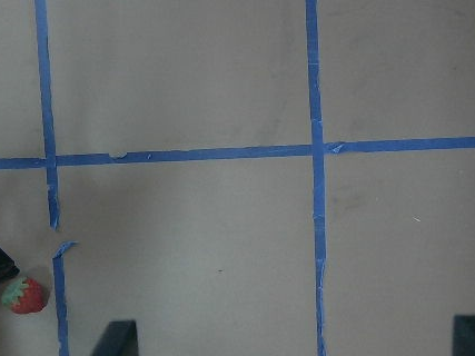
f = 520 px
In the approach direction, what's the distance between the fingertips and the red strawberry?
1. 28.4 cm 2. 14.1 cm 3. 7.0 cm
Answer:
1.
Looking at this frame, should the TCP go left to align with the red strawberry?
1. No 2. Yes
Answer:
2.
